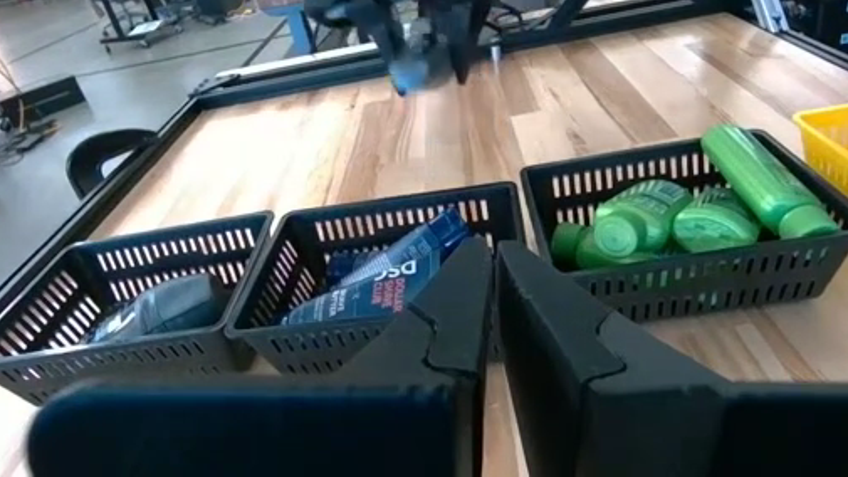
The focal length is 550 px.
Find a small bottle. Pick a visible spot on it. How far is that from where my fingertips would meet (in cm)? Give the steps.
Where the fingertips would meet: pixel (492, 276), depth ≈ 11.0 cm
Small bottle: pixel (716, 225), depth ≈ 27.5 cm
Ahead = object depth - fingertip depth = 27.5 - 11.0 = 16.5 cm
Right of the fingertips ≈ 12.9 cm
Down from the fingertips ≈ 0.4 cm
Total distance = sqrt(ahead^2 + right^2 + down^2) = sqrt(16.5^2 + 12.9^2 + 0.4^2) = 20.9 cm
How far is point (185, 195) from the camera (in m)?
0.56
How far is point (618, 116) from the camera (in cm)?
52.6
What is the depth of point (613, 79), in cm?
60.6
